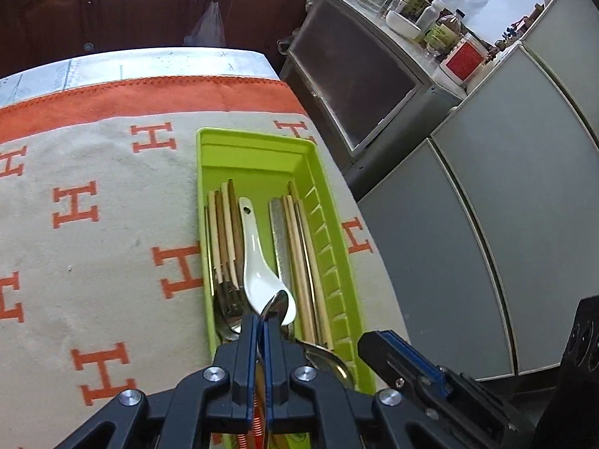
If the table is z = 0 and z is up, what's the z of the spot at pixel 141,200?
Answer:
About 0.0 inches
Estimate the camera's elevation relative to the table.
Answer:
About 8.5 inches
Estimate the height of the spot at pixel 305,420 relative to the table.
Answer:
About 5.7 inches
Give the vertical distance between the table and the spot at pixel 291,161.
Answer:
About 0.8 inches
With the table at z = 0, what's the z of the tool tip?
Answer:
About 3.5 inches
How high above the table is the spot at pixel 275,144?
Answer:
About 1.5 inches
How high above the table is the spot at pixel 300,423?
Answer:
About 5.6 inches
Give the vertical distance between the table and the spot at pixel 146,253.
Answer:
About 0.0 inches
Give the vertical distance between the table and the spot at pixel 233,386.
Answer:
About 5.1 inches
